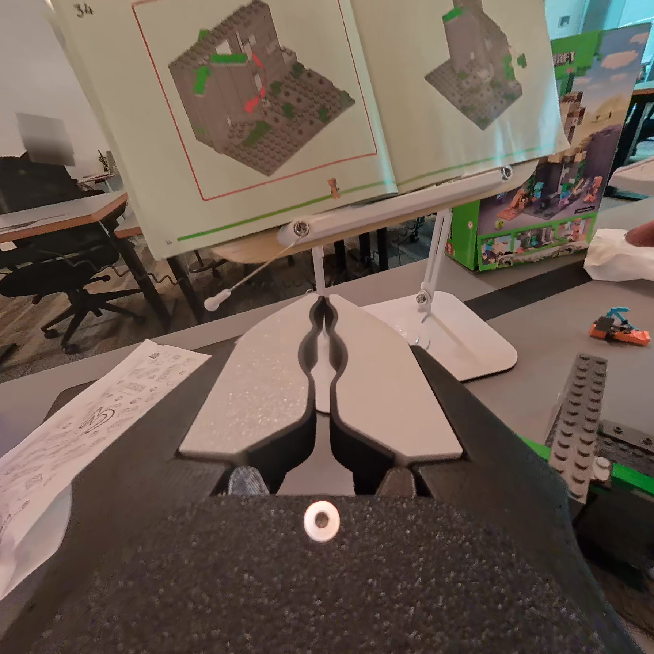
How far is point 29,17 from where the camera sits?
2692 millimetres

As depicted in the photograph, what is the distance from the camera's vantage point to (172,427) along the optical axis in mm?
69

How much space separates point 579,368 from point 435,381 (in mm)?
173

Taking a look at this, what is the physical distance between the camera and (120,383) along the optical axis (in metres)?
0.344

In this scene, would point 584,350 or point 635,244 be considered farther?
point 584,350

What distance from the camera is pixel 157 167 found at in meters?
0.192

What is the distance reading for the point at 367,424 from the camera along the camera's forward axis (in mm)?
71

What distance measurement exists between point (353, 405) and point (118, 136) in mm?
229

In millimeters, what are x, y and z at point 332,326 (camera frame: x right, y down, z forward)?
(2, 0, 105)

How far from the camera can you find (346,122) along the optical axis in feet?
0.684

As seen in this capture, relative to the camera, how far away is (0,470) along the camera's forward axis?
0.894 feet

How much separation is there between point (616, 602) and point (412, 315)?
279 mm

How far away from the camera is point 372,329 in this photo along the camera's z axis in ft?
0.339

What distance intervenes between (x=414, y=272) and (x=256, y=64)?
0.369 meters

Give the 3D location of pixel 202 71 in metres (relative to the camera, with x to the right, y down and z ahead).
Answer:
(-0.081, -0.165, 0.186)

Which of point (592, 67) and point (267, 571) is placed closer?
point (267, 571)

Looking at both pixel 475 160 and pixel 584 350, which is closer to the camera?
pixel 475 160

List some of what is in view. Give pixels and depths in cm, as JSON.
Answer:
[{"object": "printed sheet", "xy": [71, 438], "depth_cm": 27.2}, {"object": "open instruction booklet", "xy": [272, 93], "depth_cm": 19.4}]
